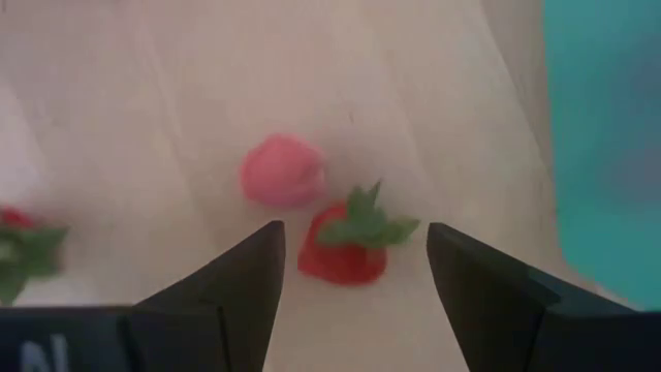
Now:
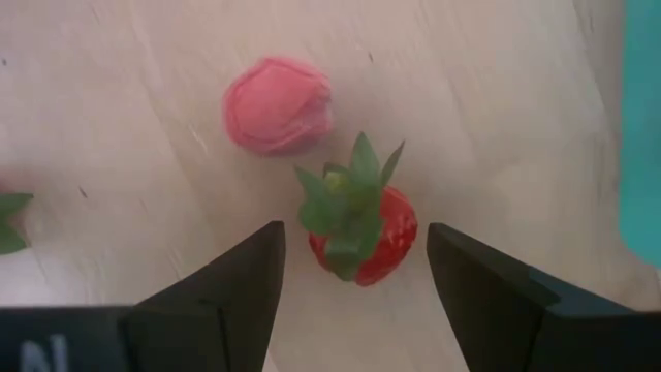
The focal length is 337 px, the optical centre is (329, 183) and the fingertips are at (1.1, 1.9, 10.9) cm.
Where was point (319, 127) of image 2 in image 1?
[315, 186]
